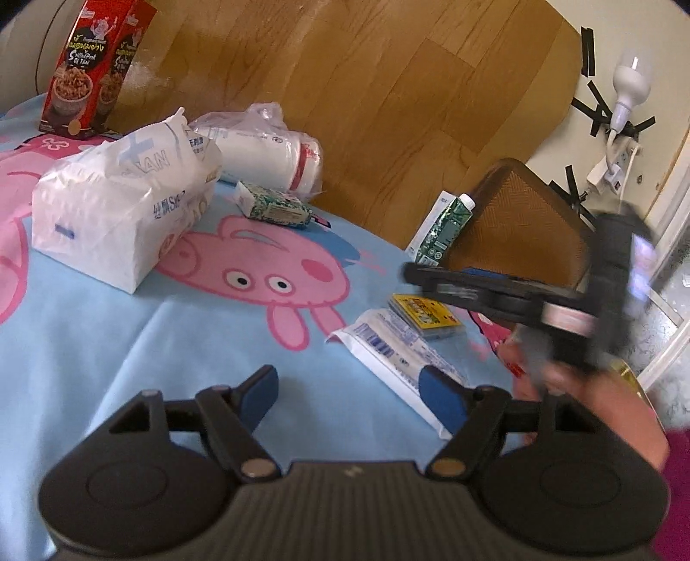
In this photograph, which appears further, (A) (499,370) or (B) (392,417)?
(A) (499,370)

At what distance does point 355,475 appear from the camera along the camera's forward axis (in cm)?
5.7

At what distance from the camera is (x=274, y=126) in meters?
0.355

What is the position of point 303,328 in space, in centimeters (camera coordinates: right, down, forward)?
(-3.3, 2.1, 20.8)

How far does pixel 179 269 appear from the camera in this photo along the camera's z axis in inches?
7.32

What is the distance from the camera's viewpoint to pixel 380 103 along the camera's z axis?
1.339 feet

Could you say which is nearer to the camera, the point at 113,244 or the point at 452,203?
the point at 113,244

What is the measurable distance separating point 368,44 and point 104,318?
45.9cm

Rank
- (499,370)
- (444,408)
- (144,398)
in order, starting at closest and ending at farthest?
1. (144,398)
2. (444,408)
3. (499,370)

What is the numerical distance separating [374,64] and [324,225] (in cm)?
25.5

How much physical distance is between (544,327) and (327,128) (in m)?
0.406

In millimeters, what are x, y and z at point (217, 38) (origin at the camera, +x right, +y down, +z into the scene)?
(-200, -378, 325)

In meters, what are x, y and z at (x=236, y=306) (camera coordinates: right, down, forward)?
(-0.072, 0.006, 0.191)

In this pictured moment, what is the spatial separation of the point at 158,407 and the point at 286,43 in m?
0.480

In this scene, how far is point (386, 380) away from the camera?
19.8cm

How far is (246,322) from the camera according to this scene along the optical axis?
184 mm

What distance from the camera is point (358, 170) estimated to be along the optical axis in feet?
1.523

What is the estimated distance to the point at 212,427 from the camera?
7.2 cm

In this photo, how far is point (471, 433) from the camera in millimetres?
71

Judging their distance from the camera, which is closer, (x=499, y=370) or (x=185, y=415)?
(x=185, y=415)

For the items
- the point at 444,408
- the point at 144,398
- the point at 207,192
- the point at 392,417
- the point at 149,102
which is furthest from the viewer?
the point at 149,102

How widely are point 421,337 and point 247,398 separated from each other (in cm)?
19.0

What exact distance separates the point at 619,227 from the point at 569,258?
533 millimetres
